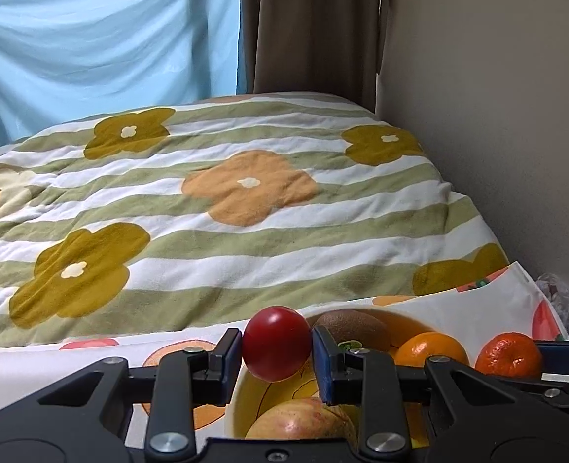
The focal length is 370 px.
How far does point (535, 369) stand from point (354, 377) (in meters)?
0.12

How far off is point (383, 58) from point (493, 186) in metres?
0.67

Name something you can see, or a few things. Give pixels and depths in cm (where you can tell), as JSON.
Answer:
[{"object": "small red fruit", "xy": [276, 345], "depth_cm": 14.0}, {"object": "cream bowl", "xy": [241, 397]}, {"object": "mandarin", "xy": [508, 356], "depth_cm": 15.0}]

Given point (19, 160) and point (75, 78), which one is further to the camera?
point (75, 78)

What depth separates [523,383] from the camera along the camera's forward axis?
0.12 meters

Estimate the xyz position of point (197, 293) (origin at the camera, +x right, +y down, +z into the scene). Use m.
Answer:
(-0.137, 0.098, 0.566)

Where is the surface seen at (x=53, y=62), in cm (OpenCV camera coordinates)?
(-89.1, -67.6, 112.0)

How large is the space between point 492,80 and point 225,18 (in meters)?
1.00

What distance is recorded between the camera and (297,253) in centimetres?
65.4

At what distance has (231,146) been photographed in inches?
36.61

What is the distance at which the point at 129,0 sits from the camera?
1.09 m

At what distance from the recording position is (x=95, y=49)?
115.9cm

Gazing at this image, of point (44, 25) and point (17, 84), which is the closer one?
point (44, 25)

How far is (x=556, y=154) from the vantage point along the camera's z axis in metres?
0.65

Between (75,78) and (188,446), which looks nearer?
(188,446)

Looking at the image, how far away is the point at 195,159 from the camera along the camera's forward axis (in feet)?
2.90

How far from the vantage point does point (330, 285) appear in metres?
0.59

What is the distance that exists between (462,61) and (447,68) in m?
0.07
